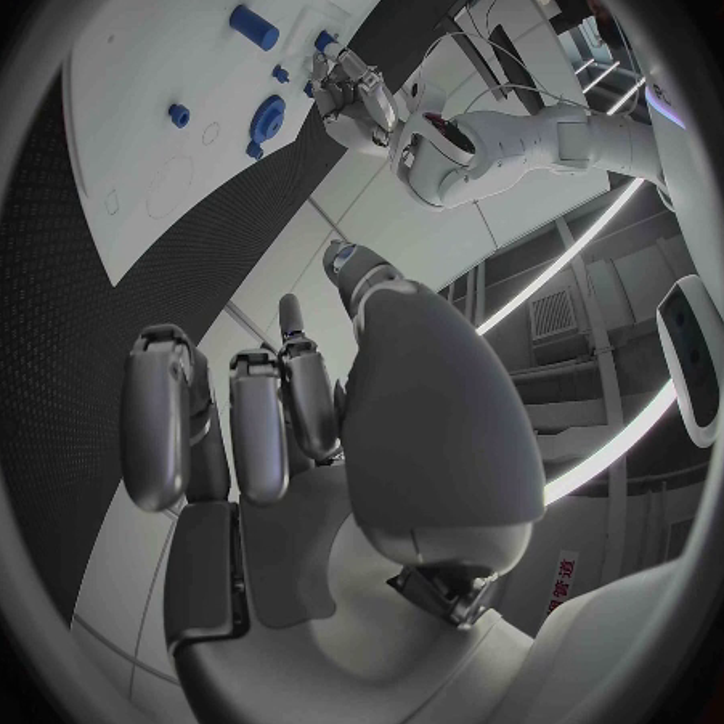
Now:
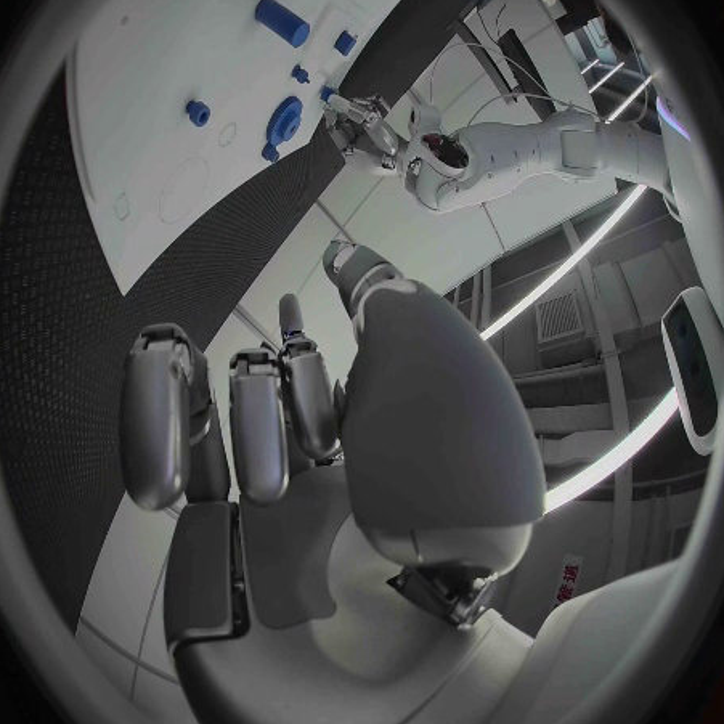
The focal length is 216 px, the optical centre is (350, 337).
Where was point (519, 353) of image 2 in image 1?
[513, 351]
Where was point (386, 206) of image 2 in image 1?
[378, 203]
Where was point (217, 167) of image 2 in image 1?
[202, 165]
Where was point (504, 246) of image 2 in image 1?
[497, 243]
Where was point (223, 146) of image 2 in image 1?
[207, 145]
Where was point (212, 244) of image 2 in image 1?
[201, 240]
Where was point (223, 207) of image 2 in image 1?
[210, 203]
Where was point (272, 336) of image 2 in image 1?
[264, 333]
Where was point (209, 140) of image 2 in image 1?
[192, 139]
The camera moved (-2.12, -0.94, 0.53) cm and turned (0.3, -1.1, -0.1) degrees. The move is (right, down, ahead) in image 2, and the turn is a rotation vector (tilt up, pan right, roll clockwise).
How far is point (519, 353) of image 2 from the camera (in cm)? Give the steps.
In image 1: (513, 351)
Lens distortion: too large to triangulate
Depth by eye ~ 196.9 cm
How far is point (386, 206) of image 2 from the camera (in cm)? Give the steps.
In image 1: (378, 203)
Lens distortion: too large to triangulate
Depth by eye ~ 116.8 cm
